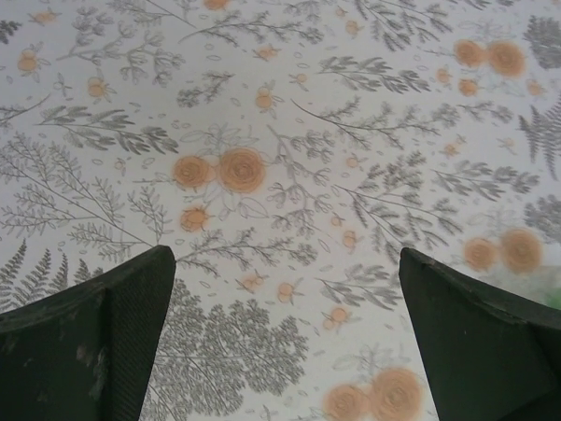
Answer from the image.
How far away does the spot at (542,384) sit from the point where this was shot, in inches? 2.6 in
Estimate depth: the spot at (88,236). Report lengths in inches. 11.0 in
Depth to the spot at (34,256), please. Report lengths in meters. 0.273 m
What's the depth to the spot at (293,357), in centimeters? 28.5 cm
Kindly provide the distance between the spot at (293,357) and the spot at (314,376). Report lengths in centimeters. 2.2 cm
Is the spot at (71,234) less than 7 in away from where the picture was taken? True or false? False
